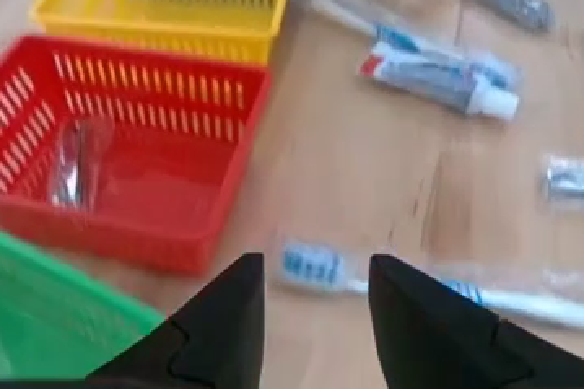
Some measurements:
Prompt: With the blue-white toothbrush @ x=540, y=308 held fixed, is a leftward move what the gripper needs to line up with it?
Response: no

Prompt: Which way, left or right, should the silvery packet @ x=80, y=160 be dragged across the image to reach the blue-white toothbrush @ x=540, y=308?
Response: right

Prompt: Which way, up or down in the image, would the blue-white toothbrush @ x=540, y=308 have to slide to end up at the silvery packet @ x=80, y=160?
Response: up

Prompt: Would the gripper's fingertips be short of the blue-white toothbrush @ x=540, y=308 after a 0.074 meters push forward?
Response: yes

Prompt: If the gripper moves 0.3 meters straight forward, do its fingertips overshoot the position level with the silvery packet @ x=80, y=160?
Response: yes

